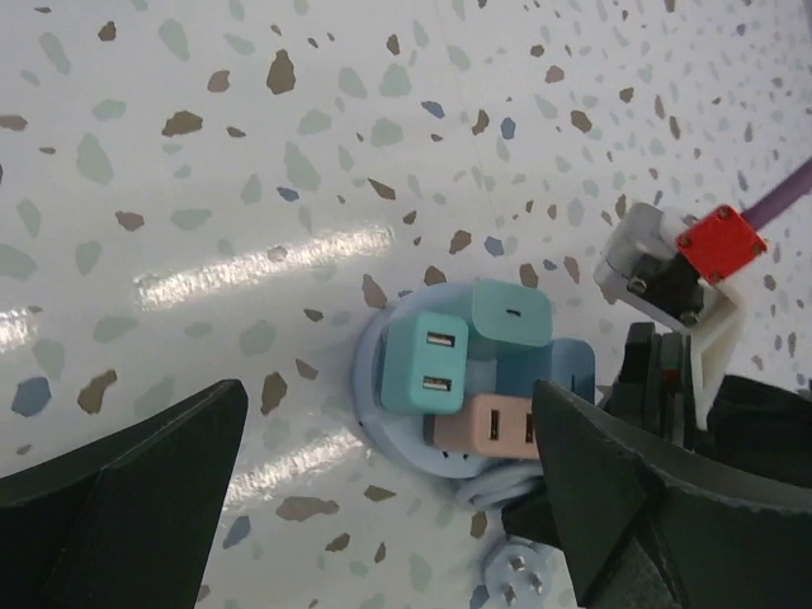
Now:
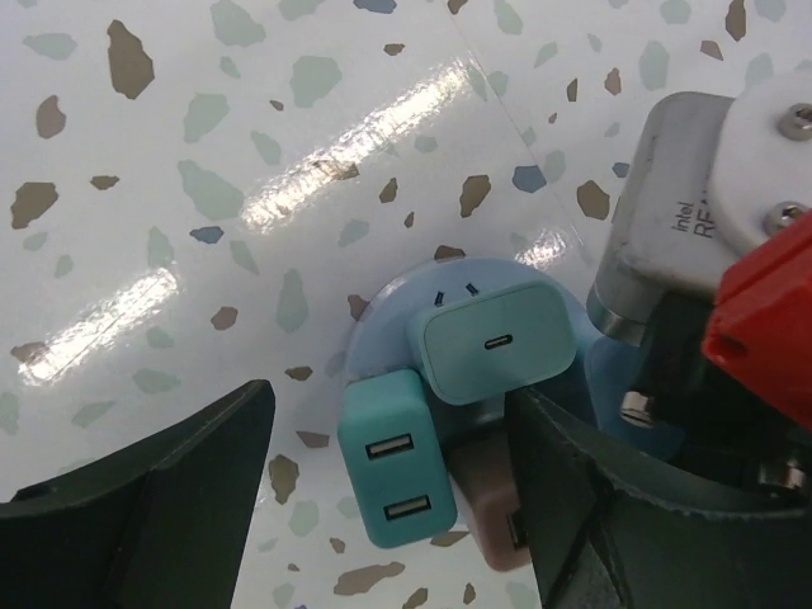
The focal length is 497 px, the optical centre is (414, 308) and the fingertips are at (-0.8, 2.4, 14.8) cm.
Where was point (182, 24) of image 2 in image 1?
[321, 69]
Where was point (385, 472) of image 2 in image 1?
[432, 354]
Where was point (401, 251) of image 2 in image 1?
[406, 259]
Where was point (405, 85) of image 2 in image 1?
[437, 160]
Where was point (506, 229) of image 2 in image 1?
[474, 272]
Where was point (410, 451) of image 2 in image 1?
[450, 348]
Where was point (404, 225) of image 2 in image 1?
[413, 242]
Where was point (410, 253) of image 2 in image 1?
[411, 262]
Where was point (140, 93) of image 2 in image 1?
[280, 93]
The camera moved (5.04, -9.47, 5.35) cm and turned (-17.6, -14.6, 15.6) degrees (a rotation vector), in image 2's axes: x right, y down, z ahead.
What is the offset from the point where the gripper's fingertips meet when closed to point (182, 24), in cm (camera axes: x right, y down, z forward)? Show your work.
Same point in image 1: (321, 69)
Lens distortion: small
Without the rotation = (321, 69) rotated by (17.6, 14.6, -15.6) degrees = (347, -118)
Parallax in x = 347 - 182 = 165 px
Pixels from centre = 347 - 414 = -67 px
Depth = (focal length * move right - pixels from centre * move ahead) / parallax = (497 * 5.04 - (-67) * 5.35) / 165 = (2504.88 - (-358.45)) / 165 = 2863.33 / 165 = 17.4 cm
Right of the camera ~ -8.2 cm
Down from the camera ~ -10.1 cm
From the fingertips = (right, down, depth) - fingertips = (-8.2, -10.1, 17.4) - (-0.8, 2.4, 14.8) = (-7.4, -12.5, 2.6) cm
If I closed now, would that point be between the fingertips? no
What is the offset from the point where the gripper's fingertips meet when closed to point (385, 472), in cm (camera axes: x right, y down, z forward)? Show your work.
Same point in image 1: (432, 354)
Lens distortion: small
Without the rotation = (432, 354) rotated by (17.6, 14.6, -15.6) degrees = (555, 174)
Parallax in y = 174 - 472 = -298 px
Pixels from centre = 174 - 308 = -134 px
Depth = (focal length * move down - pixels from centre * move ahead) / parallax = (497 * (-9.47) - (-134) * 5.35) / (-298) = (-4706.59 - (-716.9)) / (-298) = -3989.69 / (-298) = 13.4 cm
Right of the camera = (x - centre x) * depth / focal length = (385 - 414) * 13.4 / 497 = -0.8 cm
Down from the camera = (y - centre y) * depth / focal length = (472 - 308) * 13.4 / 497 = 4.4 cm
From the fingertips = (right, down, depth) - fingertips = (-0.8, 4.4, 13.4) - (-0.8, 2.4, 14.8) = (0.0, 2.0, -1.4) cm
If I closed now, would that point be between the fingertips? yes
